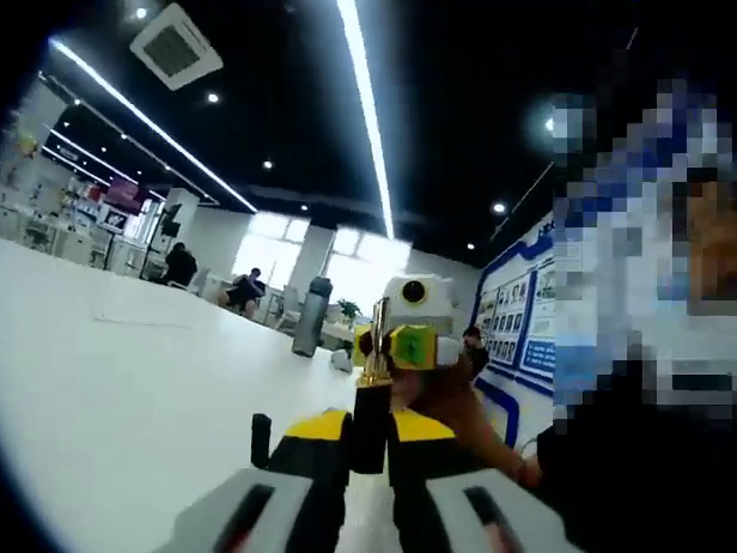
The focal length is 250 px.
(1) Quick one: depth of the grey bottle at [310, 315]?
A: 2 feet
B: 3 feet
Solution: A
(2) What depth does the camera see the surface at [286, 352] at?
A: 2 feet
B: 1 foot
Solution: A
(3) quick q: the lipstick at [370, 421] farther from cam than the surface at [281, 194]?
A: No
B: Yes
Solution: A
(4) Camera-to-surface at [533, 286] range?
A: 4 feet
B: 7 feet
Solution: B
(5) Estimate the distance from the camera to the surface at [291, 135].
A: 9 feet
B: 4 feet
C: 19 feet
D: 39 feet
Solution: A
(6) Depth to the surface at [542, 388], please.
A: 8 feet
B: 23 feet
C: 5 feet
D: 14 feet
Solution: C
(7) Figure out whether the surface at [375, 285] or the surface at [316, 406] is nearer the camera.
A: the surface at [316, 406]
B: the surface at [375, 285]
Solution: A
